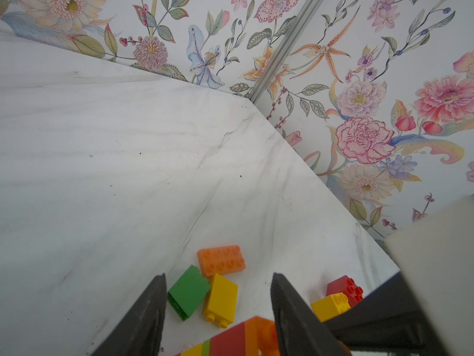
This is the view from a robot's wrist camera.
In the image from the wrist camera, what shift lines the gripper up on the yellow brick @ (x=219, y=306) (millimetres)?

left 0 mm; down 126 mm

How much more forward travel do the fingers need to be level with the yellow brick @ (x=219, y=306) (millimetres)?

68 mm

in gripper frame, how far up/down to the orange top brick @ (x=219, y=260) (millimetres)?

down 120 mm

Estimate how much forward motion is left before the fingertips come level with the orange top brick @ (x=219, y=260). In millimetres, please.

119 mm

